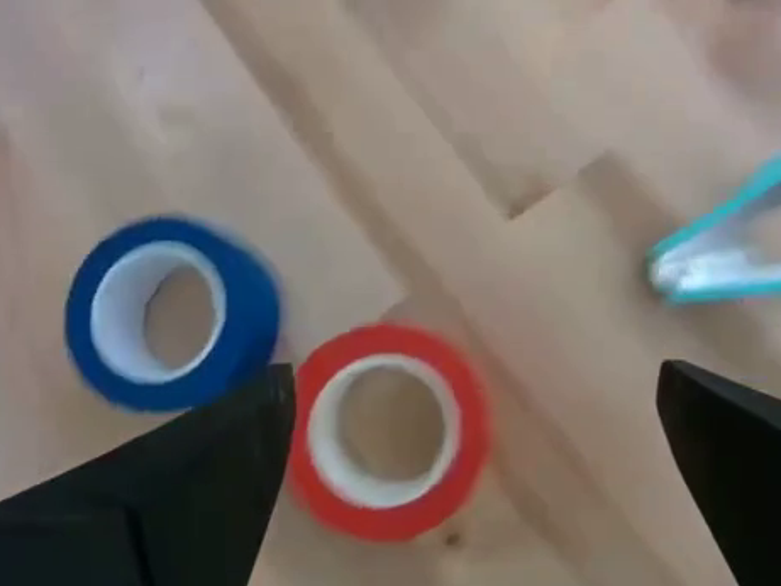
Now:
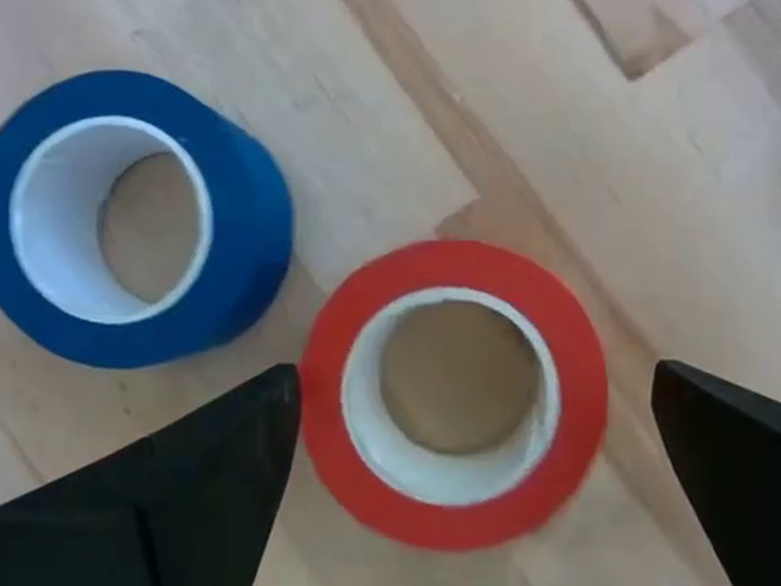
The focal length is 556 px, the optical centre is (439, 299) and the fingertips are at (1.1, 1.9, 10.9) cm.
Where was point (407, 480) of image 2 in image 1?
[352, 492]
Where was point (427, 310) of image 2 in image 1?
[371, 373]
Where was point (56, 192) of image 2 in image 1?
[121, 295]
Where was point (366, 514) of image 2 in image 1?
[324, 512]
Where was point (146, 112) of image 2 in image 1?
[183, 240]
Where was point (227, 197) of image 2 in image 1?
[236, 292]
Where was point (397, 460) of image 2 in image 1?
[346, 479]
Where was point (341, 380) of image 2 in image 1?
[308, 422]
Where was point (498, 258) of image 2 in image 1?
[420, 335]
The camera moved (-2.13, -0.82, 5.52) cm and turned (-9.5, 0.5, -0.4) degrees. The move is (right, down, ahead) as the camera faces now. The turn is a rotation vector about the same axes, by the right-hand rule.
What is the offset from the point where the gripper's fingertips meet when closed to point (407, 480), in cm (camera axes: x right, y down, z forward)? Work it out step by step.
In image 1: (352, 492)
Lens distortion: small
Corrected for the turn = (352, 492) rotated by (9.5, -0.5, 0.4) degrees = (350, 393)
Parallax in y = 393 - 480 = -87 px
Pixels from centre = 393 - 299 = 94 px
Depth = (focal length * move down - pixels from centre * move ahead) / parallax = (556 * (-0.82) - 94 * 5.52) / (-87) = (-455.92 - 518.88) / (-87) = -974.8 / (-87) = 11.2 cm
Right of the camera = (x - centre x) * depth / focal length = (407 - 439) * 11.2 / 556 = -0.6 cm
Down from the camera = (y - centre y) * depth / focal length = (480 - 299) * 11.2 / 556 = 3.6 cm
Offset = (right, down, depth) - fingertips = (-0.6, 3.6, 11.2) - (1.1, 1.9, 10.9) = (-1.7, 1.7, 0.3) cm
If I closed now, would that point be between the fingertips? maybe
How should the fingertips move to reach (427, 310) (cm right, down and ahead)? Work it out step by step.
In image 1: (371, 373)
Lens distortion: small
Corrected for the turn = (371, 373) rotated by (9.5, -0.5, 0.4) degrees = (366, 280)
Parallax in x = 366 - 427 = -61 px
Pixels from centre = 366 - 439 = -73 px
Depth = (focal length * move right - pixels from centre * move ahead) / parallax = (556 * (-2.13) - (-73) * 5.52) / (-61) = (-1184.28 - (-402.96)) / (-61) = -781.32 / (-61) = 12.8 cm
Right of the camera = (x - centre x) * depth / focal length = (427 - 439) * 12.8 / 556 = -0.3 cm
Down from the camera = (y - centre y) * depth / focal length = (310 - 299) * 12.8 / 556 = 0.3 cm
Offset = (right, down, depth) - fingertips = (-0.3, 0.3, 12.8) - (1.1, 1.9, 10.9) = (-1.4, -1.6, 1.9) cm
If I closed now, would that point be between the fingertips? no
